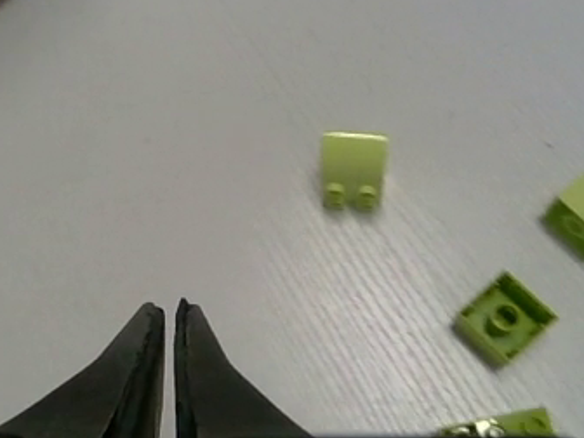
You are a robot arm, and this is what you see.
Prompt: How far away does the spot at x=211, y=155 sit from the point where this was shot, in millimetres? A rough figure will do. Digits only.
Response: 397

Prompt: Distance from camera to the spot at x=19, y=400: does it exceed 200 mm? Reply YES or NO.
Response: YES

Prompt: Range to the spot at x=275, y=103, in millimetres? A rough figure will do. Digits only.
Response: 406

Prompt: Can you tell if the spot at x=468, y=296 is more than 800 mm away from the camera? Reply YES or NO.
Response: NO

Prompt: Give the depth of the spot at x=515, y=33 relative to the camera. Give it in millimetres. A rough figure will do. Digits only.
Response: 407

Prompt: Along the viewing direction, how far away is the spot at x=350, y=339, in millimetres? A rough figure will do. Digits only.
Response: 354

